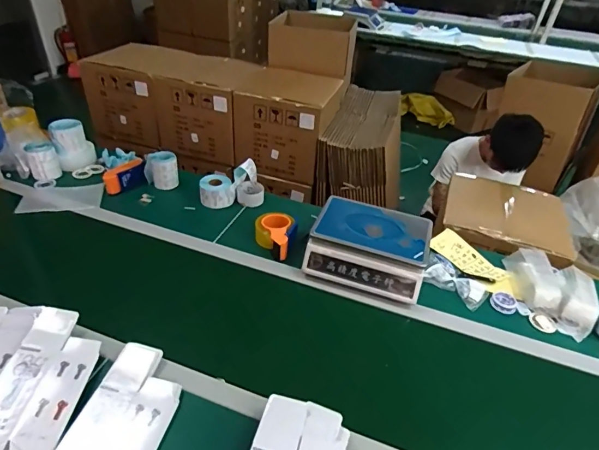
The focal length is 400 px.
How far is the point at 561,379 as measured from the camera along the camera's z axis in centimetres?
114.8

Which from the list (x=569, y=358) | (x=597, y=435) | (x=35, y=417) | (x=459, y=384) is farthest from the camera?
(x=459, y=384)

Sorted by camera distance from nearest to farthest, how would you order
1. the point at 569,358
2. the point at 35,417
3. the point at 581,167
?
the point at 35,417
the point at 569,358
the point at 581,167

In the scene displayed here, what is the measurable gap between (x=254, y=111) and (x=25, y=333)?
117.2 centimetres

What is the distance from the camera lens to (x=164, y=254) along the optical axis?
1.297m

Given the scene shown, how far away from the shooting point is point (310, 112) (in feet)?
5.193

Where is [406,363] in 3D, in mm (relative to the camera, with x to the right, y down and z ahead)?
(358, 462, 1343)

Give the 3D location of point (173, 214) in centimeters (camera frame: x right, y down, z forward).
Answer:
(-37.9, -3.2, 120.7)

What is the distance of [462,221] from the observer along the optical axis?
1.307 m

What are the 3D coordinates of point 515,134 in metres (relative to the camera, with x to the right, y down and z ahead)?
(0.851, -0.358, 1.586)

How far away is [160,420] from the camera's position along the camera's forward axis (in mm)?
693

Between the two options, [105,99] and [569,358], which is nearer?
[569,358]

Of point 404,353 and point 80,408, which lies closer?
point 80,408

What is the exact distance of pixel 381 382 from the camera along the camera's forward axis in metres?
1.323

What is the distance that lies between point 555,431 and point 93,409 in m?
1.204

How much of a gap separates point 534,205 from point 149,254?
1.296m

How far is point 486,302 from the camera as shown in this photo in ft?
3.205

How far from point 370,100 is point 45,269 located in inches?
63.60

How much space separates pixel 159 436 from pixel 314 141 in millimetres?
1229

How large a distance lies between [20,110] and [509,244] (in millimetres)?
1729

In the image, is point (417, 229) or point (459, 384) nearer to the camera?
point (417, 229)

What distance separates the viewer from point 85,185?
1.275m

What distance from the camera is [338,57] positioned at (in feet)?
6.083
